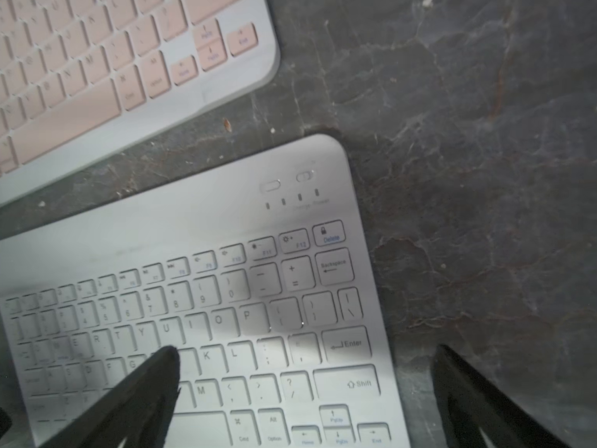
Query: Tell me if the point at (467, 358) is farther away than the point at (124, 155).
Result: no
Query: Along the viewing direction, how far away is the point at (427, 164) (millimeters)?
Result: That's 111 mm.
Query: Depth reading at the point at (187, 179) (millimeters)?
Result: The depth is 141 mm.
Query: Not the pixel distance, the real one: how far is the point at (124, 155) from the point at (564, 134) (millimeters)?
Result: Close to 210 mm.
